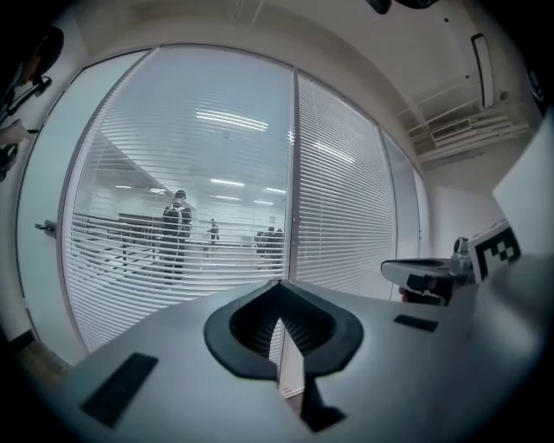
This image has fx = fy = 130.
**Which is more close to camera, the point at 256,137 or the point at 286,317?**
The point at 286,317 is closer to the camera.

**What's the camera's distance to the point at 182,135?**
The depth is 15.3 in.

**what is distance of the point at 227,170 to the camera**
18.0 in from the camera.

**distance camera the point at 349,141**
30.2 in.

**Estimate, in the real 3D scene, the distance from the point at 349,141 to the point at 182,135.**
Roughly 38.4 in in a straight line.

**How distant is the point at 221,275 from the point at 256,137?**
About 22.6 in.

